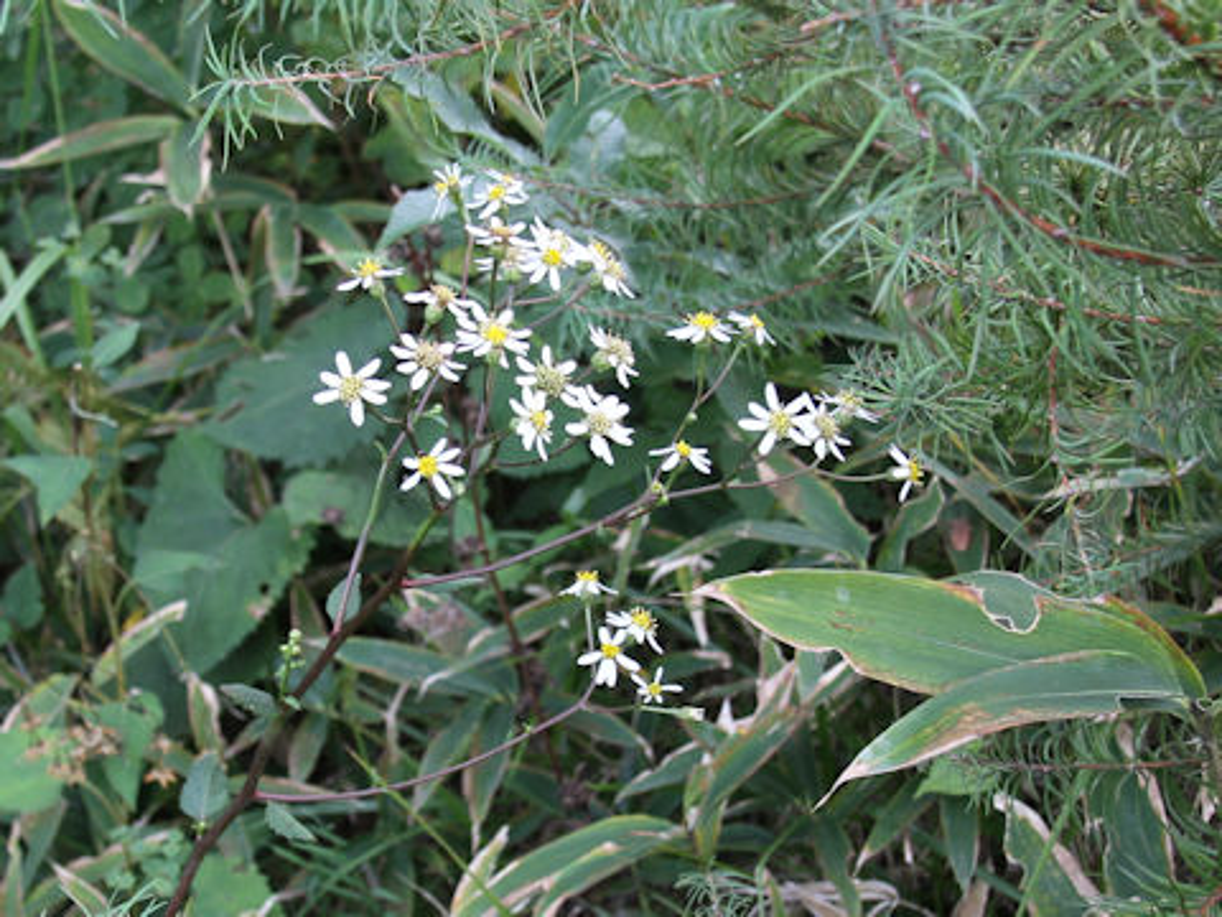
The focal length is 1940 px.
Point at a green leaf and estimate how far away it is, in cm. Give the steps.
Pixel: (940, 622)
Edge pixels: (701, 592), (1195, 668)
Span in the image = √((1195 − 701)² + (668 − 592)²) = 500 px
True span ≈ 14.1 cm
Depth = focal length × true span ÷ span in the image = 1940 × 14.1 ÷ 500 = 54.7 cm
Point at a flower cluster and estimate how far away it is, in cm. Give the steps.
Pixel: (563, 383)
Edge pixels: (370, 255), (905, 495)
Span in the image = √((905 − 370)² + (495 − 255)²) = 586 px
True span ≈ 16.5 cm
Depth = focal length × true span ÷ span in the image = 1940 × 16.5 ÷ 586 = 54.6 cm
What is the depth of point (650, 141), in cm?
74.4
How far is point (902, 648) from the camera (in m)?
0.54
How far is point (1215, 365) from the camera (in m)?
0.52
